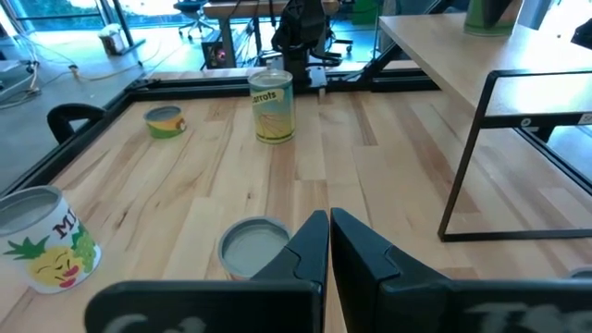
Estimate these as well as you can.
Gripper needs to go left or right to reach the yellow-green can at x=270, y=82?
a) right b) left
b

Say whether the arm needs to shift left or right to align with the pineapple can at x=50, y=249.
a) left b) right
a

What is the remaining forward travel for the fingers to reach the pineapple can at x=50, y=249?
a) 127mm b) 184mm
a

What's the forward offset of the yellow-green can at x=270, y=82 from the fingertips along the tool axis?
a) 93mm b) 714mm c) 184mm d) 362mm
d

Which vertical way does the arm shift, in its camera's picture, to aim straight at the yellow-green can at x=270, y=82?
a) up b) down
a

